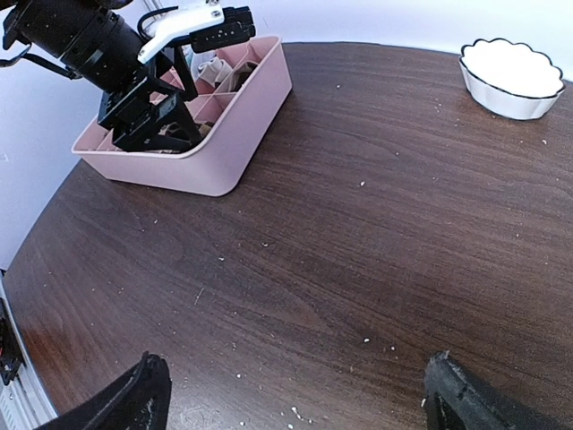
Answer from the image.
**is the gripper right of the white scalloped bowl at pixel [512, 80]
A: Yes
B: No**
B: No

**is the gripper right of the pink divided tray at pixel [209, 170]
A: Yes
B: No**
A: Yes

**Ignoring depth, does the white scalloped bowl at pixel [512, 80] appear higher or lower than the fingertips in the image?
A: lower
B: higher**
B: higher

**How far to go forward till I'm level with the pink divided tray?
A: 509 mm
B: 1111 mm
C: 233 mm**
C: 233 mm

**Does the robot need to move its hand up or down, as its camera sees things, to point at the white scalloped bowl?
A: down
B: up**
B: up

